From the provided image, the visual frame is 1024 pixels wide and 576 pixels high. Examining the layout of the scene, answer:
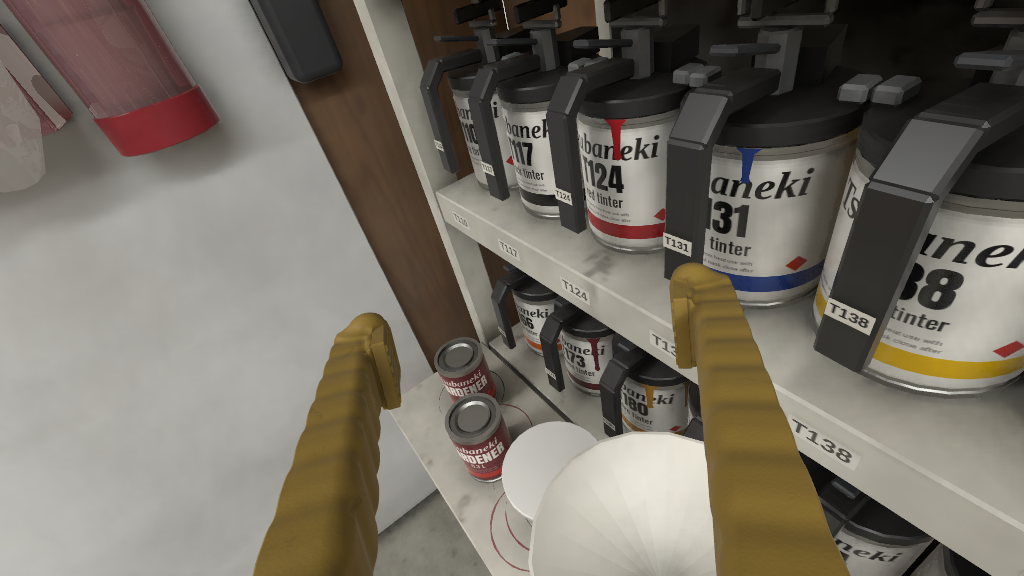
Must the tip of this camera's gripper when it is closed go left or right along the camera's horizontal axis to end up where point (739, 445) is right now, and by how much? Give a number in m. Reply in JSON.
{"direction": "right", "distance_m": 0.040}

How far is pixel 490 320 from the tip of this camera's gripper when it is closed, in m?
0.544

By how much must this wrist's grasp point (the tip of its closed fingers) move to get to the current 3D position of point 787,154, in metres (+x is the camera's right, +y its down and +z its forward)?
(0.148, -0.095, 0.021)

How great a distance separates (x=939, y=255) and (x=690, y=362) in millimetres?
131

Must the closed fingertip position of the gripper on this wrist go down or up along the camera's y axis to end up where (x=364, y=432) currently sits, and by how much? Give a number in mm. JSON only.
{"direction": "down", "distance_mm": 27}

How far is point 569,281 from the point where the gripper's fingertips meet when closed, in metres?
0.198

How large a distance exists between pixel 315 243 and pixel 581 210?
67.3 cm

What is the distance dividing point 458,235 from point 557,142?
0.343 metres

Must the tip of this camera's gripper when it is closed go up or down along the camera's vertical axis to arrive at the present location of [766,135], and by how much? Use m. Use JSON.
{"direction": "up", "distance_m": 0.104}

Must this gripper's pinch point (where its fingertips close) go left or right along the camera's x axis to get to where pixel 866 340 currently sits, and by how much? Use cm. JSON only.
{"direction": "right", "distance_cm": 16.1}

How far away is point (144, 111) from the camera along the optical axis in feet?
1.808

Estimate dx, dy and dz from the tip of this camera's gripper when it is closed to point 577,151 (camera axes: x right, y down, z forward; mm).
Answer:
(40, -123, 107)

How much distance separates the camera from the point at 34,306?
67.1cm

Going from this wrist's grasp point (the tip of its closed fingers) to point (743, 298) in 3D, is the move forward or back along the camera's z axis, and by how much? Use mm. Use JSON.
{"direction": "forward", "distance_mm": 92}

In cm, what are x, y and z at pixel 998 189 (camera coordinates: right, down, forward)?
(19.5, -4.0, 17.9)

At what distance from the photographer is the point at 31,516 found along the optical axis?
0.785 m

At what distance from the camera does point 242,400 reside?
0.921 meters

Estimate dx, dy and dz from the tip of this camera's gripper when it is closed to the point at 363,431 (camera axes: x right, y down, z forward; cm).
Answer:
(-5.5, 2.5, -9.6)

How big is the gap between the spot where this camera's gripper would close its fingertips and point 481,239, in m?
0.337

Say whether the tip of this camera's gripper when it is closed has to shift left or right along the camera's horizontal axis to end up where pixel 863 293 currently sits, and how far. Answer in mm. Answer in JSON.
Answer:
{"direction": "right", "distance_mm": 152}
